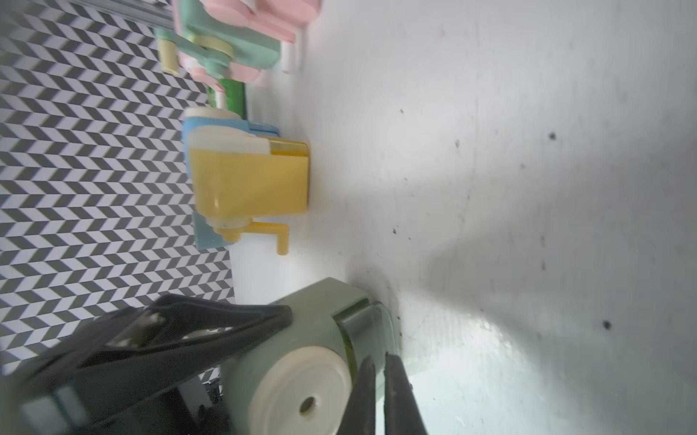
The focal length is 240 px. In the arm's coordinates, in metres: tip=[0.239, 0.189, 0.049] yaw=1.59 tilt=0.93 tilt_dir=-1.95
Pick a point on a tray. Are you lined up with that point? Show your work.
Tray: pixel (371, 323)
Going straight down, the gripper lands at: (433, 327)
Offset right in the image ≈ -0.030 m
Offset up in the image ≈ -0.007 m
Image right, in the arm's axes = (cos(yaw), sin(yaw)) = (cos(1.59), sin(1.59)) = (-0.019, 1.000)
Image up, in the arm's axes = (-sin(yaw), cos(yaw)) = (-1.000, -0.019)
Move = offset right × image right + offset up × image up = -0.030 × (-0.019, 1.000) + (-0.007) × (-1.000, -0.019) = (0.008, -0.030) m
Goal = tip + move = (0.239, 0.189) + (0.008, -0.030) = (0.247, 0.159) m
Length of the move = √(0.008² + (-0.030)²) = 0.031 m
Lined up (within 0.02 m)? 0.031 ≥ 0.02, so no
